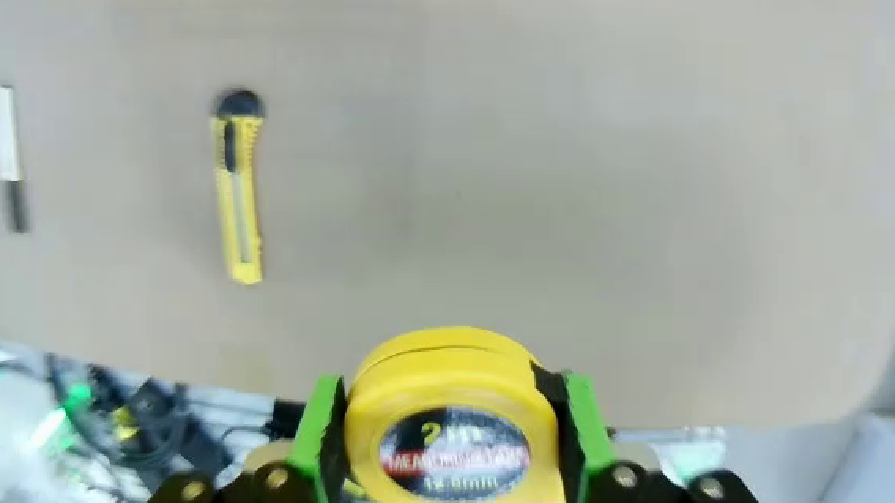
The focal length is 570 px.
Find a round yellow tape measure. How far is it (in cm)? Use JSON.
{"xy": [451, 428], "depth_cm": 12.2}
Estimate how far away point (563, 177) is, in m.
0.397
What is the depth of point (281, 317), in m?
0.439
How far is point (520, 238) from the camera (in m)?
0.412
